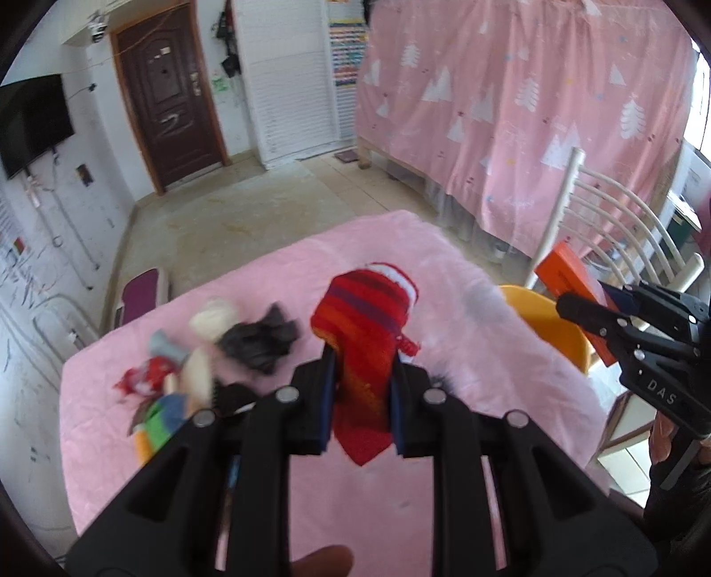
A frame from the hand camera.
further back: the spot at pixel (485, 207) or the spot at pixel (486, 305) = the spot at pixel (485, 207)
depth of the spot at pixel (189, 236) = 1.68 meters
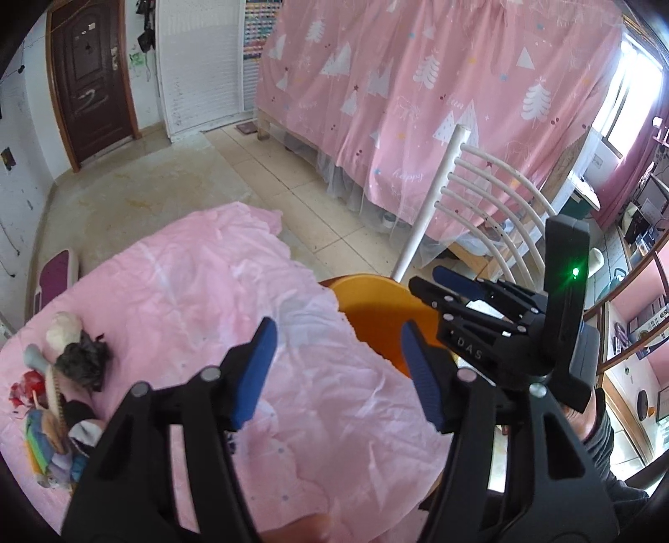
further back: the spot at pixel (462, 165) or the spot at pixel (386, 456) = the spot at pixel (462, 165)
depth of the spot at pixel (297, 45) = 1.16 meters
